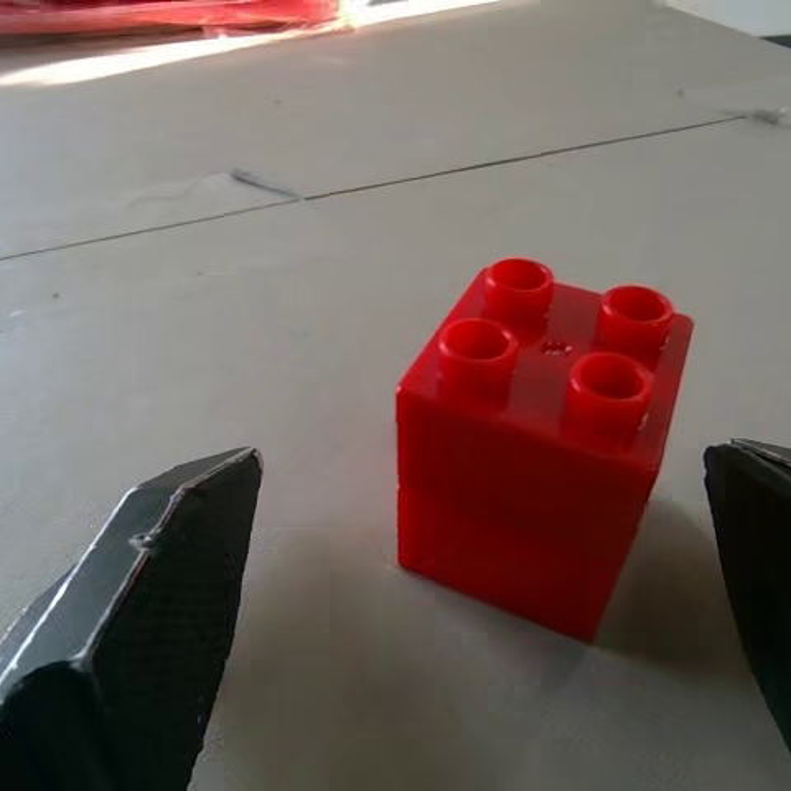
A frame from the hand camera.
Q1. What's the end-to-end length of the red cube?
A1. 5.0 cm.

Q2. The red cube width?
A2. 3.3 cm.

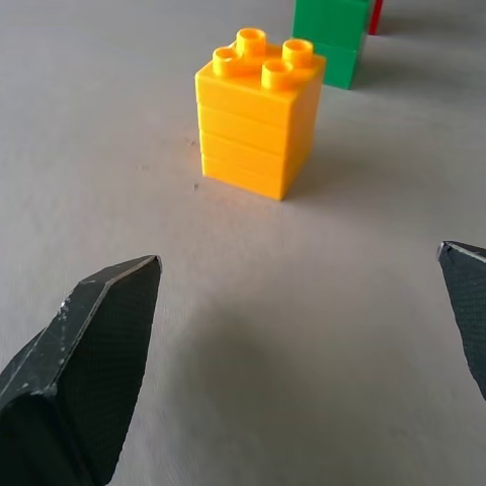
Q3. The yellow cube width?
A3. 4.2 cm.

